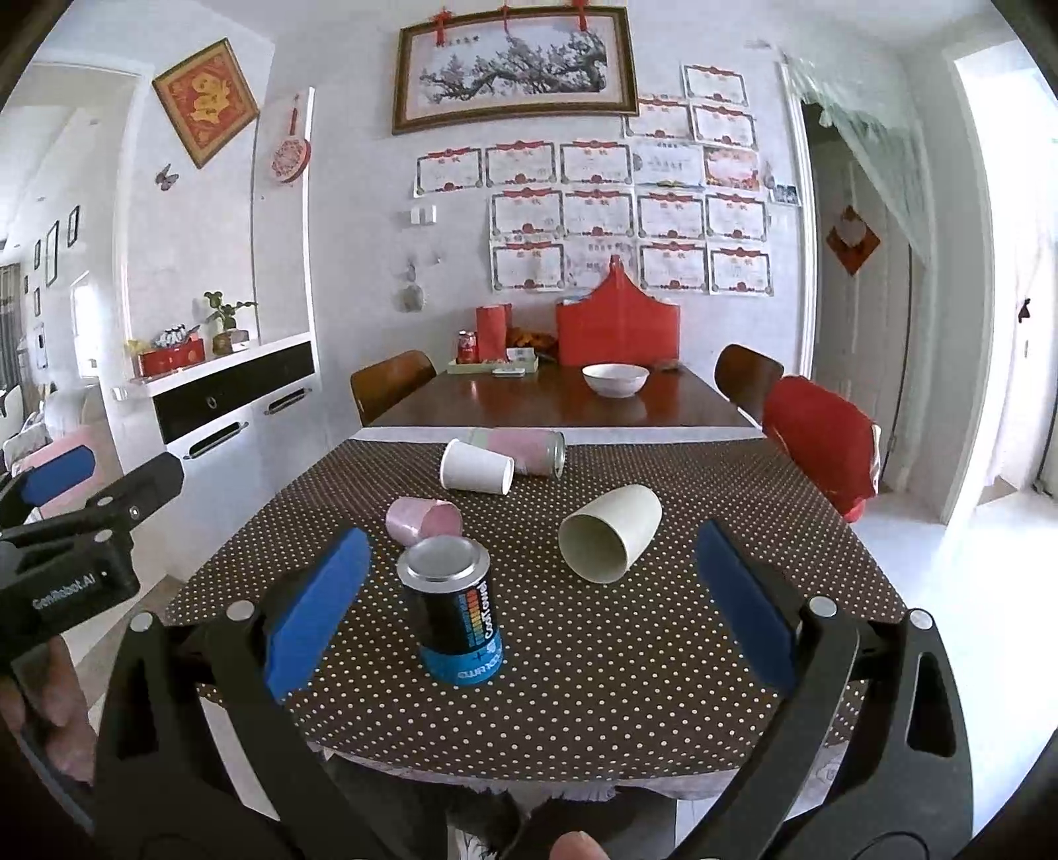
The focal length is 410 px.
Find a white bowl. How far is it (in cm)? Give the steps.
Position in the image: (611, 380)
Edges: (586, 381), (645, 381)
Span in pixels = 645 - 586 = 59 px
Actual span ≈ 14.8 cm
Distance = focal length · actual span / span in pixels = 410 · 14.8 / 59 = 102.8 cm
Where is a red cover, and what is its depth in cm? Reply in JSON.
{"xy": [619, 323], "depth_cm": 129.9}
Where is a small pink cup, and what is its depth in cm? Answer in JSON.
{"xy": [413, 520], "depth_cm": 40.3}
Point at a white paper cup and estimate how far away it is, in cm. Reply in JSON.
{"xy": [619, 532], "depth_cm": 34.9}
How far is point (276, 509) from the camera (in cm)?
49.6
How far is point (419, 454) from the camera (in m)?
0.696
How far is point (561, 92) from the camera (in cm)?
122.5
